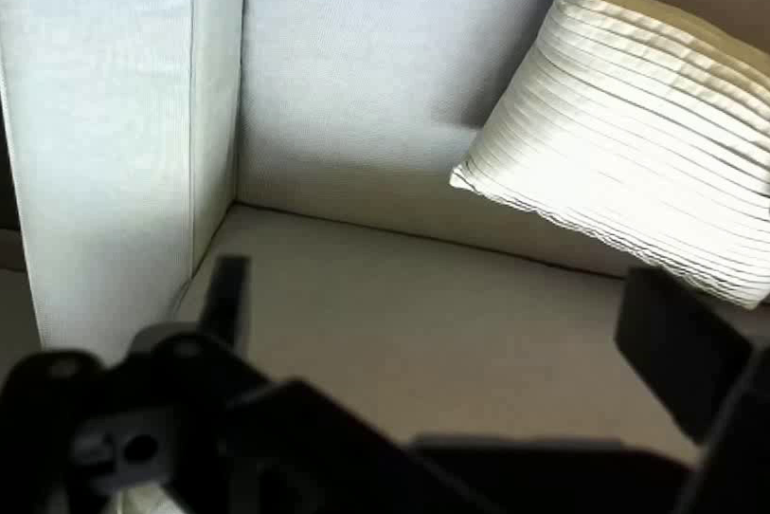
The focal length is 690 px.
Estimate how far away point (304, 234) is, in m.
0.951
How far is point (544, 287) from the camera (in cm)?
91.0
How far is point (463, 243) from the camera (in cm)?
94.8
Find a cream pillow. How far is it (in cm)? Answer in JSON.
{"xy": [651, 145], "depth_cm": 67.2}
